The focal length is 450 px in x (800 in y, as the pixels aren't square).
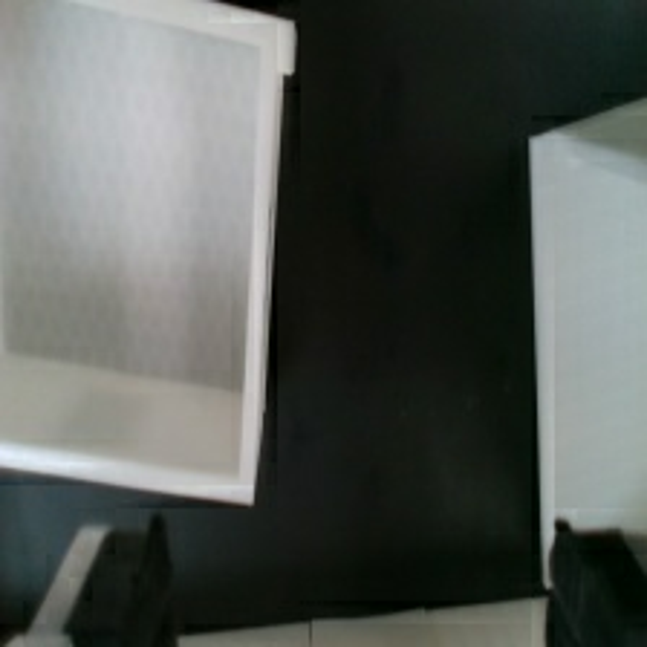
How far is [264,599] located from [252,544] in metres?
0.016

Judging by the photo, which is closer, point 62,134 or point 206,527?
point 62,134

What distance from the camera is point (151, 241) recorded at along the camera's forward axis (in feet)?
0.558

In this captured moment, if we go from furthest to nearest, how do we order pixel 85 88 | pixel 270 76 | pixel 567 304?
1. pixel 567 304
2. pixel 85 88
3. pixel 270 76

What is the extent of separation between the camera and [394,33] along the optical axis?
16.4 centimetres

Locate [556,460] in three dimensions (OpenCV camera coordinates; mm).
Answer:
(98, 34, 197)

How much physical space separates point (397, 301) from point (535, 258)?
0.056m

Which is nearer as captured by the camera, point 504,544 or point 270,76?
point 270,76

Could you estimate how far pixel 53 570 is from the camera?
0.191 meters

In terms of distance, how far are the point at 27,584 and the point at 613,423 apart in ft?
0.825

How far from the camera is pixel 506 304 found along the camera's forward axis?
0.184 metres

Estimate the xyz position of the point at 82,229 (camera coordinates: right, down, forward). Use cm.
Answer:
(-9.0, -1.8, 16.8)

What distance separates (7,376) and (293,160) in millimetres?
113

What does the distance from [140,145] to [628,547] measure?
15.7 cm

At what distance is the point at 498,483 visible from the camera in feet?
0.648

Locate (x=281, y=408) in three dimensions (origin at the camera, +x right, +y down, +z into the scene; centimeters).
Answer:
(-1.9, 2.1, 18.5)

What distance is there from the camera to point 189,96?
0.163 metres

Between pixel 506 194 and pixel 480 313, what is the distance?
28mm

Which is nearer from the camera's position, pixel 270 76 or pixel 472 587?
pixel 270 76

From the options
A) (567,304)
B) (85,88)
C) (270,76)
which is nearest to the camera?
(270,76)

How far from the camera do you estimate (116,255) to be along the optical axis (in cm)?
17.0

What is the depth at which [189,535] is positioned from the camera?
0.629 feet

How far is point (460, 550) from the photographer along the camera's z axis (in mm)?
202
